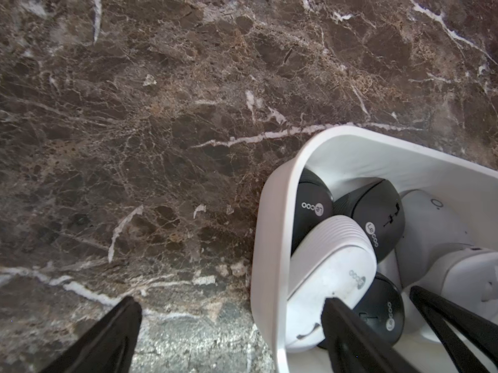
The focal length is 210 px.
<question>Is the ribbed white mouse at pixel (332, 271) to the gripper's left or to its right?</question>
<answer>right</answer>
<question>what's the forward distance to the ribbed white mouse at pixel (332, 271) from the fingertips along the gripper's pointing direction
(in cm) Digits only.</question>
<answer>3.1</answer>
